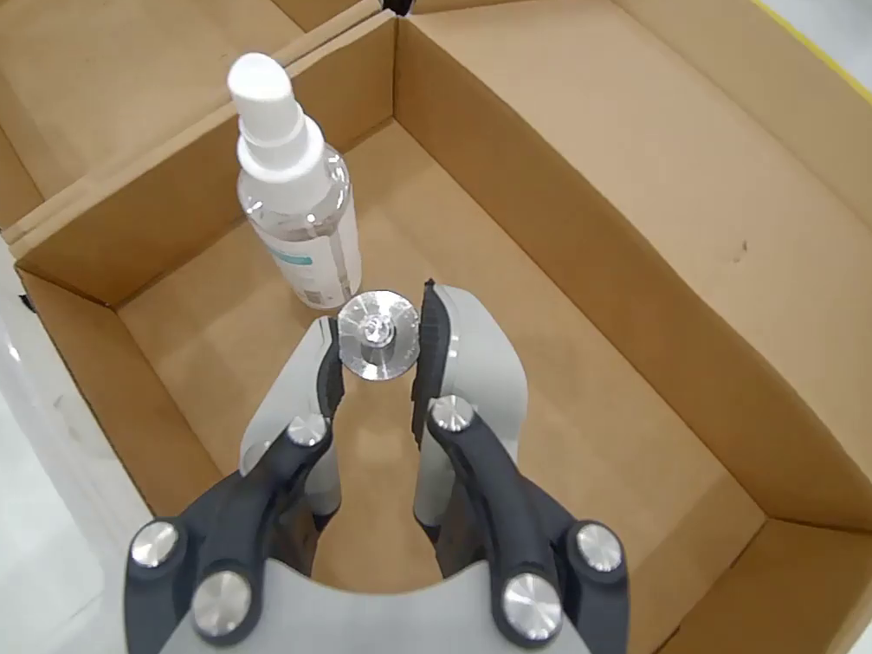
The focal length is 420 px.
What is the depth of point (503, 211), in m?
0.230
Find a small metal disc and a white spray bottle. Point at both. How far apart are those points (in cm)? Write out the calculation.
Small metal disc: pixel (384, 331), depth ≈ 12.8 cm
White spray bottle: pixel (292, 188), depth ≈ 12.4 cm
Gap across the image ≈ 5.1 cm
Depth gap = 12.8 - 12.4 = 0.4 cm
Total distance = √(gap across the image² + depth gap²) = √(5.1² + 0.4²) = 5.1 cm
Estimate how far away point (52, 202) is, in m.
0.173
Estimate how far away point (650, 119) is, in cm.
21.6
